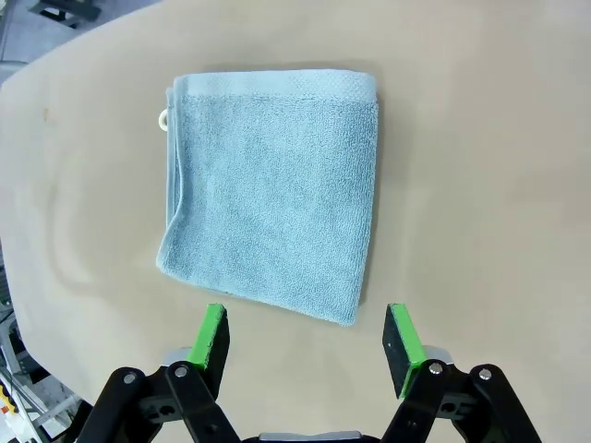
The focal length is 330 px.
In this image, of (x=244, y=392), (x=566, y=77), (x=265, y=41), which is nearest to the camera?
(x=566, y=77)

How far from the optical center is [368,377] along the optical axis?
0.269 meters

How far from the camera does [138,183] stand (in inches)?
12.59

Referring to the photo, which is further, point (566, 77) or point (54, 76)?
point (54, 76)

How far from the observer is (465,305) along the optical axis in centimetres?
22.9

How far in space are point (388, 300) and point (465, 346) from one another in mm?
77

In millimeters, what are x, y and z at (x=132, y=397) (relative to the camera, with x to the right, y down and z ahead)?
(-50, 51, 84)

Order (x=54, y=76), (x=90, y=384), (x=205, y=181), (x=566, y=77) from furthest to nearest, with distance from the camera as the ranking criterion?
(x=90, y=384)
(x=54, y=76)
(x=205, y=181)
(x=566, y=77)

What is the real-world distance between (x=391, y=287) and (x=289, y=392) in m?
0.150

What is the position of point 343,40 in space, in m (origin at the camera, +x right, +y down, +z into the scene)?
(0.036, -0.145, 0.226)

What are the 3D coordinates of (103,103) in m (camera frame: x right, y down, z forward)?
(-0.223, -0.145, 0.322)

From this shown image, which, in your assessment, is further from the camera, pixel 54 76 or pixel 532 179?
pixel 54 76

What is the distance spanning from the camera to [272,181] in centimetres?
26.5

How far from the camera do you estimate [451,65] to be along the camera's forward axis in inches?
7.97

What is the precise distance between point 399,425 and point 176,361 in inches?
2.83

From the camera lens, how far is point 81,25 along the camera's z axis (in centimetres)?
145.9

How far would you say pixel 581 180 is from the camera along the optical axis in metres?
0.180

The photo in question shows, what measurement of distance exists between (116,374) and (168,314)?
264 millimetres

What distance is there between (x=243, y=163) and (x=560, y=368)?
32.9cm

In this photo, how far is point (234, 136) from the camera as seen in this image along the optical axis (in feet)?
0.881

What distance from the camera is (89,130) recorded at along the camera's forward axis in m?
0.338

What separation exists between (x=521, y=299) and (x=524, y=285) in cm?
1.1

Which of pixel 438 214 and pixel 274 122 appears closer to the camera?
pixel 438 214
